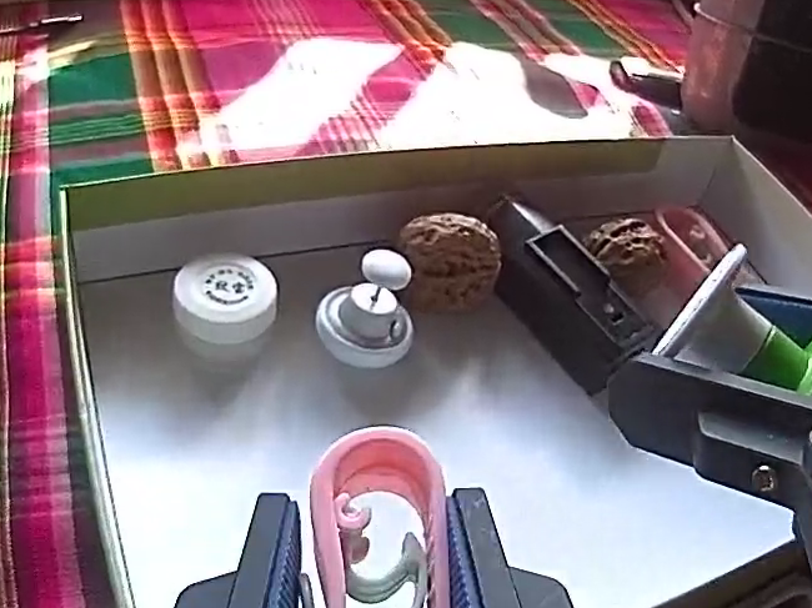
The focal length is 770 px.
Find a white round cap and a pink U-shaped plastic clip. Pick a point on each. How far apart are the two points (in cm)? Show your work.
White round cap: pixel (226, 295), depth ≈ 19.3 cm
Pink U-shaped plastic clip: pixel (379, 458), depth ≈ 12.4 cm
Offset in the image plane ≈ 4.7 cm
Depth offset = 19.3 − 12.4 = 6.9 cm
Distance = √(offset in the image plane² + depth offset²) = √(4.7² + 6.9²) = 8.3 cm
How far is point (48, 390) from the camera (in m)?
0.188
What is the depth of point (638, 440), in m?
0.138
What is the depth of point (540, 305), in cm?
21.9
